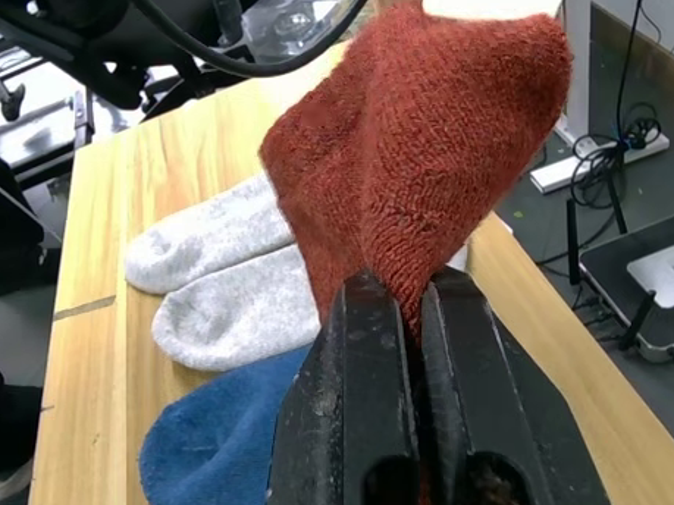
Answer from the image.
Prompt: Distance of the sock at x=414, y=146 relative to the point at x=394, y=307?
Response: Approximately 1.0 in.

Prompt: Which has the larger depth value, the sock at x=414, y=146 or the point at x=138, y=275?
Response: The point at x=138, y=275.

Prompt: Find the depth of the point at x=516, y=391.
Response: Approximately 2.6 in.

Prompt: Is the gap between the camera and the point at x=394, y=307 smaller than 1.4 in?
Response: Nope.

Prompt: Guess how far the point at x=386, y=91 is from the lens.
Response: Approximately 3.6 in.

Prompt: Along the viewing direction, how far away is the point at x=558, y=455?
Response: Approximately 2.4 in.

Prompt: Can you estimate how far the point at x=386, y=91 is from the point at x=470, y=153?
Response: Approximately 0.7 in.

